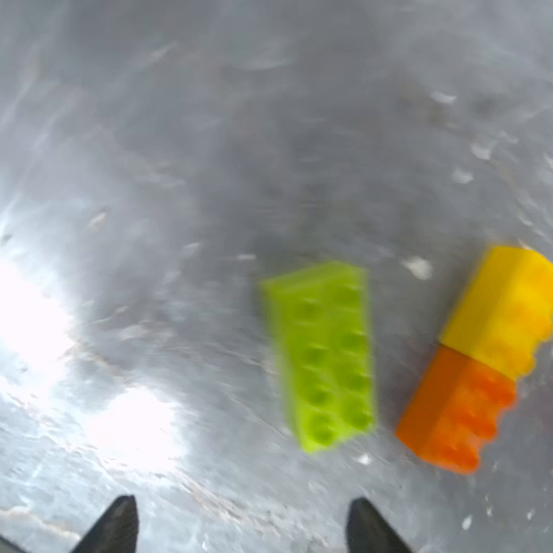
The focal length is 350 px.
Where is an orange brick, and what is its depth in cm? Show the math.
Location: (461, 396)
Edge pixels: (428, 461), (482, 363)
Size in pixels = sqrt((482 - 428)**2 + (461 - 363)**2) = 112 px
Real size ~ 4.8 cm
Distance from the camera = focal length * real size / size in pixels = 350 * 4.8 / 112 = 15.0 cm
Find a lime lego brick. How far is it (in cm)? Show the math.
Location: (315, 298)
Edge pixels: (279, 364), (369, 347)
Size in pixels = sqrt((369 - 279)**2 + (364 - 347)**2) = 92 px
Real size ~ 3.3 cm
Distance from the camera = focal length * real size / size in pixels = 350 * 3.3 / 92 = 12.6 cm
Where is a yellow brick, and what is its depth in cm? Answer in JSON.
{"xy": [517, 292], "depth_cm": 14.8}
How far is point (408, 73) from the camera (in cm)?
12.9
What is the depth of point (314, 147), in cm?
12.7
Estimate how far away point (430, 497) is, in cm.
19.7
